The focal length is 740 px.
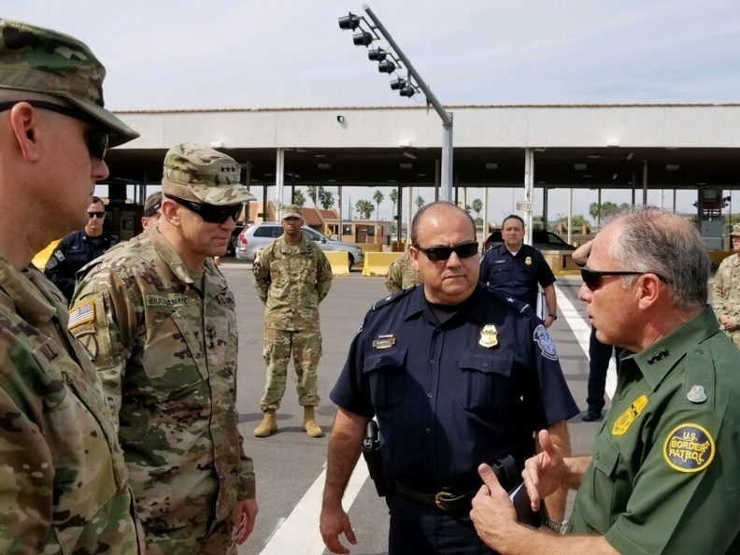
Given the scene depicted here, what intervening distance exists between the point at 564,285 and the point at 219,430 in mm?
19866

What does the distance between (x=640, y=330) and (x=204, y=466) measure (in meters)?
1.58

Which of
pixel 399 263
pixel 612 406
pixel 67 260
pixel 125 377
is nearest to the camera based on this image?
pixel 612 406

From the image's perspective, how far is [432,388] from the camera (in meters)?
2.80

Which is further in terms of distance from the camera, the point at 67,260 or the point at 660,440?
the point at 67,260

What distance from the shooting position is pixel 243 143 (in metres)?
27.1

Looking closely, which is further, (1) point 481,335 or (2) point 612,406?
(1) point 481,335

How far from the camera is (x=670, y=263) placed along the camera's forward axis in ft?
6.64

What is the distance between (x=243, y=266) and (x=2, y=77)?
84.3 ft

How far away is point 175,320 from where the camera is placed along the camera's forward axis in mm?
2692

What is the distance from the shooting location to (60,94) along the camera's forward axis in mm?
1280

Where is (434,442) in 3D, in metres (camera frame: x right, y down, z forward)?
(0.23, 0.61, 2.74)

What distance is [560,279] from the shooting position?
23535mm

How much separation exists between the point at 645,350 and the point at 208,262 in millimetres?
1882

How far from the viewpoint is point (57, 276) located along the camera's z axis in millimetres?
6289

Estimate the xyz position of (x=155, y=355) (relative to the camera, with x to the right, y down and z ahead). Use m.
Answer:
(-0.76, 0.28, 2.60)

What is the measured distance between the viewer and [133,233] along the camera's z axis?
33.5 m

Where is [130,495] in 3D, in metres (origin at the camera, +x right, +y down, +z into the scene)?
(-0.47, 0.42, 1.42)

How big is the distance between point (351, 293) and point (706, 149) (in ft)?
47.5

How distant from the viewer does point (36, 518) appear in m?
1.11

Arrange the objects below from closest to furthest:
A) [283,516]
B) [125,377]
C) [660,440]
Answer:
[660,440], [125,377], [283,516]

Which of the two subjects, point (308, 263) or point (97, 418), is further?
point (308, 263)

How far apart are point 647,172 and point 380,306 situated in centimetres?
3475
